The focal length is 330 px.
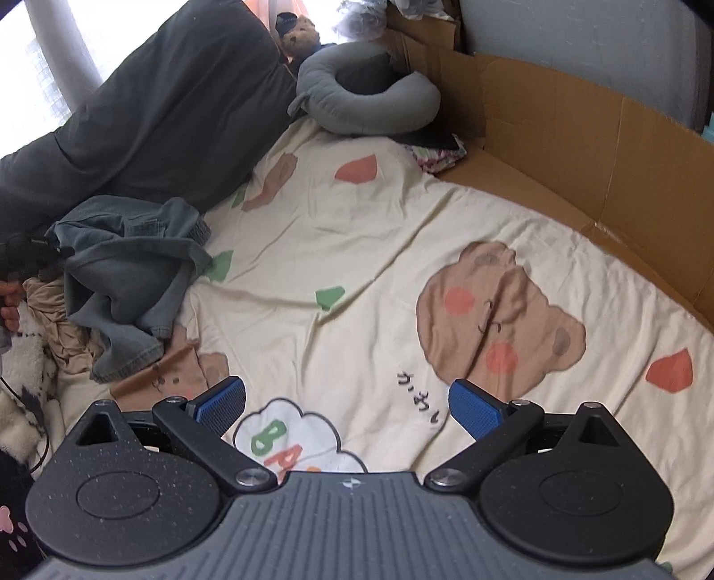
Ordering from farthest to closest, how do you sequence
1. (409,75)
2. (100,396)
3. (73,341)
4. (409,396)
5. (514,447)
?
(409,75) > (73,341) > (100,396) > (409,396) > (514,447)

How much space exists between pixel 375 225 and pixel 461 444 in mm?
321

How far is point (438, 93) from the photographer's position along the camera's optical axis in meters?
0.538

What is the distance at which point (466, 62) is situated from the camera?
47.4 cm

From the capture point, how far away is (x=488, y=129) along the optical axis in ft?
1.821

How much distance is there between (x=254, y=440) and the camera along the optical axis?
0.321m

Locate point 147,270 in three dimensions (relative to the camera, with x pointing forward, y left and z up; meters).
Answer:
(0.457, 0.333, 0.050)

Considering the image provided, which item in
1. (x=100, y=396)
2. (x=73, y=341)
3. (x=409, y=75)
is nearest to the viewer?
(x=100, y=396)

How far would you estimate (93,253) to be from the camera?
15.19 inches

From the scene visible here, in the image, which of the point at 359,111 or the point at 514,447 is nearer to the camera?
the point at 514,447

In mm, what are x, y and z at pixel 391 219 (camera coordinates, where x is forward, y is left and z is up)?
(476, -52, 120)

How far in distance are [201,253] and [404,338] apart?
350mm

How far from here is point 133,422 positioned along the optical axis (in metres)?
0.073

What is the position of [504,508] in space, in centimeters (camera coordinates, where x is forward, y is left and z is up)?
(4.4, -2.5, -3.5)

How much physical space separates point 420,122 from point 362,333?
41.5 cm

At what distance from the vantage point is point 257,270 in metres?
0.484

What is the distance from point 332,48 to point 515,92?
0.390 metres

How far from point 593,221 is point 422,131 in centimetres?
34.9

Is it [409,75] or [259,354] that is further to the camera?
[409,75]

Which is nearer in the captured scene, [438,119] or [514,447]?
[514,447]

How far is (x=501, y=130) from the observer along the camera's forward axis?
1.715 ft

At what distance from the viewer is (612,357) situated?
0.891 feet

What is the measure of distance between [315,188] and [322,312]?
0.803ft
